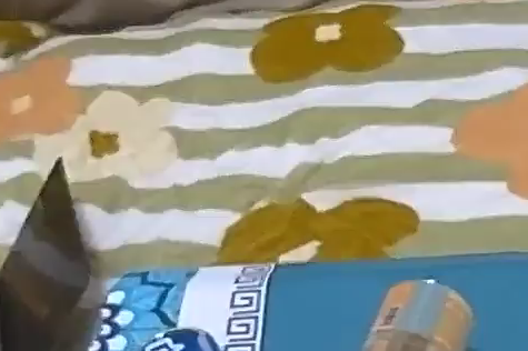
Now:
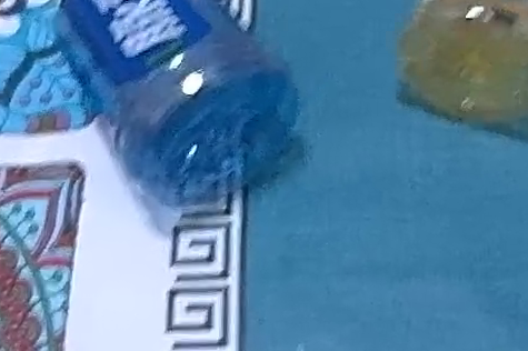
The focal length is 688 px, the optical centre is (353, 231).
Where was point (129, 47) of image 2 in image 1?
out of view
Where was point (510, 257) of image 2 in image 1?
out of view
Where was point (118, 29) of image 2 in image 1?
out of view
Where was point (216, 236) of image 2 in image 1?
out of view
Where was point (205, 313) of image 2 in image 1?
out of view
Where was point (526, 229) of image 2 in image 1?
out of view
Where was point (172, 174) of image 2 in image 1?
out of view
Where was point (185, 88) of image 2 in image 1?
out of view
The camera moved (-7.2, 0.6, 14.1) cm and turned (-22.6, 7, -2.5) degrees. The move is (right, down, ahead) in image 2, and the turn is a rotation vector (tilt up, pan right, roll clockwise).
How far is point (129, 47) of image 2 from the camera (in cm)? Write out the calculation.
In image 1: out of view, so can't triangulate
Estimated depth ≈ 20.8 cm
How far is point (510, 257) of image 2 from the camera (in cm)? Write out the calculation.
In image 1: out of view, so can't triangulate
Estimated depth ≈ 24.3 cm
